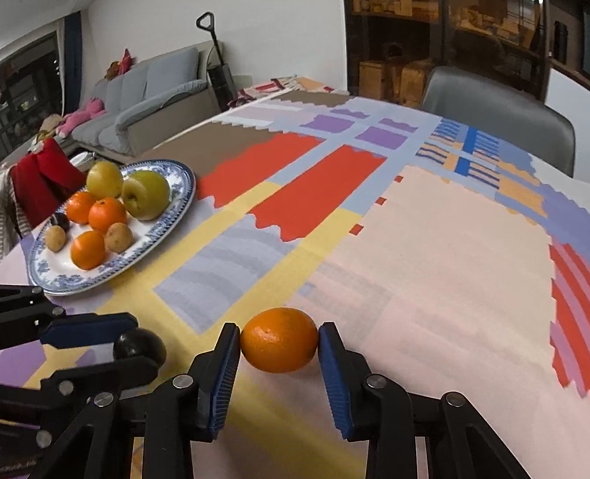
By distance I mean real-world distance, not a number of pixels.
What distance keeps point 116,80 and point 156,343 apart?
3.678 m

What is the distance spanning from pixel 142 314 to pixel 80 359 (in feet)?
0.206

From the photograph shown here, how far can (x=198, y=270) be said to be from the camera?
19.2cm

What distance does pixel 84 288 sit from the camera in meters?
0.165

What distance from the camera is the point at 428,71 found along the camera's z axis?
912 mm

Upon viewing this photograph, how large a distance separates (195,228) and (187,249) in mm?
25

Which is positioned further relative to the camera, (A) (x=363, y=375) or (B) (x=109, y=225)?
(B) (x=109, y=225)

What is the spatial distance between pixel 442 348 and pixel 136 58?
3.586 meters

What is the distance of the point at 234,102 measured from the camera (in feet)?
4.260

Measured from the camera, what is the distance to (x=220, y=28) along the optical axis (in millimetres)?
1516

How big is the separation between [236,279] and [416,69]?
1.230 m

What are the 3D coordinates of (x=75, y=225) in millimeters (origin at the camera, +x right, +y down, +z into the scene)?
(-259, -22, 246)

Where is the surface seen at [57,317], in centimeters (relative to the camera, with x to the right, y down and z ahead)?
(-12.5, 3.9, 9.8)

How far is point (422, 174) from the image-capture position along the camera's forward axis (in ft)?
0.905

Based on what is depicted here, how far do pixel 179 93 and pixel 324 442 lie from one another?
6.592 feet

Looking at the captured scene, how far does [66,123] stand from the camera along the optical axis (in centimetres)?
240.5

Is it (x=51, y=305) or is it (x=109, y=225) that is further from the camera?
(x=109, y=225)

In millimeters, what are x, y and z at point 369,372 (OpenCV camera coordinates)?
(26, 46, 84)

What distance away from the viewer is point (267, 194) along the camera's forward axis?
0.257 meters

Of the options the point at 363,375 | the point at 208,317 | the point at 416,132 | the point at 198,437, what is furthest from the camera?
the point at 416,132

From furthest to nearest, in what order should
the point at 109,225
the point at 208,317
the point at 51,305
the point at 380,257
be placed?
1. the point at 109,225
2. the point at 380,257
3. the point at 208,317
4. the point at 51,305

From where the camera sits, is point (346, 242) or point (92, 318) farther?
point (346, 242)

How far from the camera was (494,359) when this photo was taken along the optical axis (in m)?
0.125
